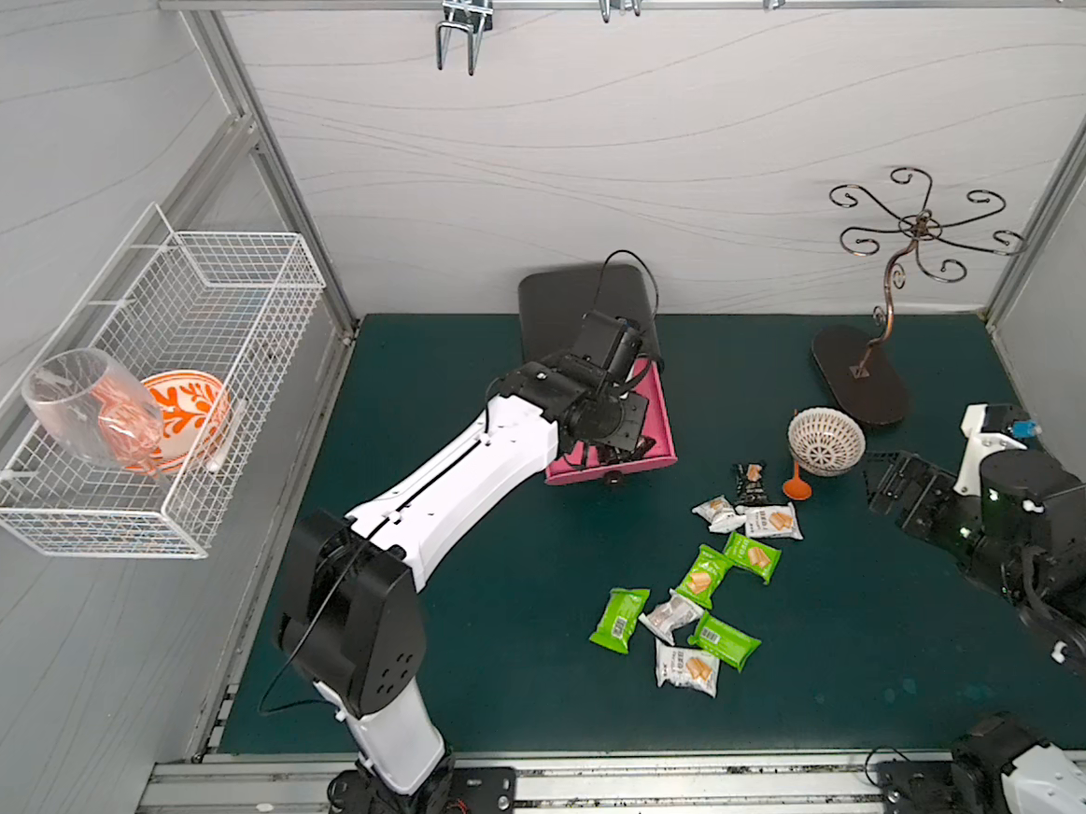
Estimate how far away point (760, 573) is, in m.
0.922
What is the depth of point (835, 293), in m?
1.234
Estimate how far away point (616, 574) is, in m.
0.939
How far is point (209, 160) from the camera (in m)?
0.877
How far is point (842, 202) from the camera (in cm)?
93.5
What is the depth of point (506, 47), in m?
0.899
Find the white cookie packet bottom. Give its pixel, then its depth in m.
(685, 667), 0.827 m
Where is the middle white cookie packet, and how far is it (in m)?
(677, 612), 0.876 m
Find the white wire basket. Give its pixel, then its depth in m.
(174, 362), 0.755 m
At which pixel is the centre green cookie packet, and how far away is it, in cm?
(700, 582), 91.1 cm
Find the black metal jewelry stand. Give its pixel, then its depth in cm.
(873, 396), 111.0 cm
